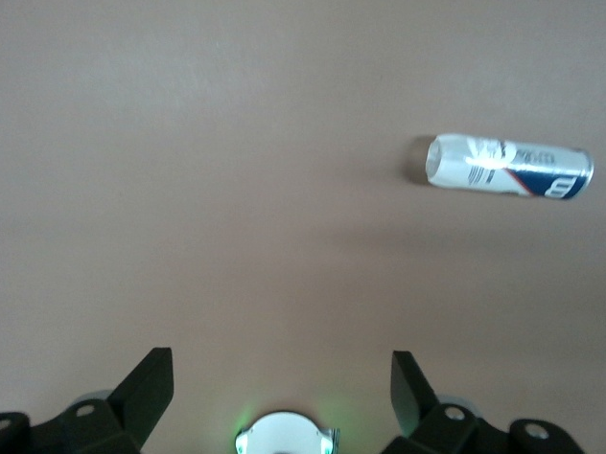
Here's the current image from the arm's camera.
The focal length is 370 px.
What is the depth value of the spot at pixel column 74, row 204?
23.4 inches.

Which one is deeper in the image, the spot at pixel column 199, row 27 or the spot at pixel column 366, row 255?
The spot at pixel column 366, row 255.

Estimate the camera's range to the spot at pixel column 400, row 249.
24.3 inches.

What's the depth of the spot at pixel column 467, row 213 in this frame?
23.6 inches.

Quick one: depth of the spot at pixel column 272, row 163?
22.8 inches.

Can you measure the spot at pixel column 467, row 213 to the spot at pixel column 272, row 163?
12.8 inches.

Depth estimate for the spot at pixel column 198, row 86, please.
21.5 inches.

